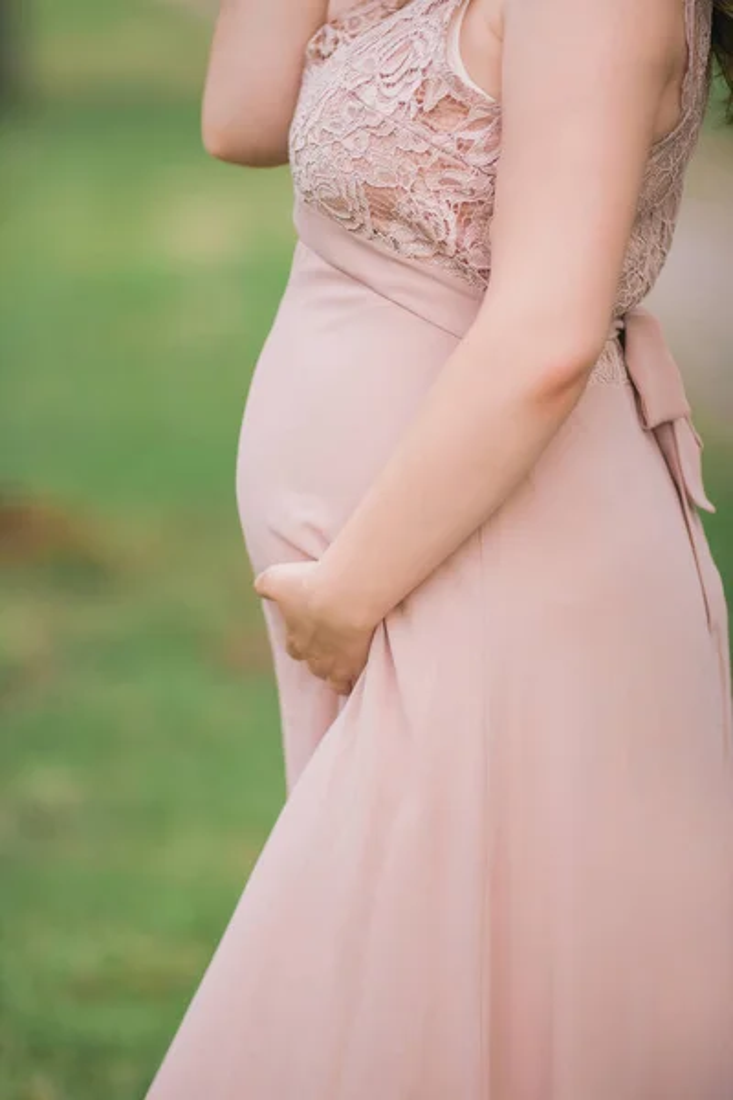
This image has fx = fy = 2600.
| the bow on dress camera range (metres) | 1.88 |
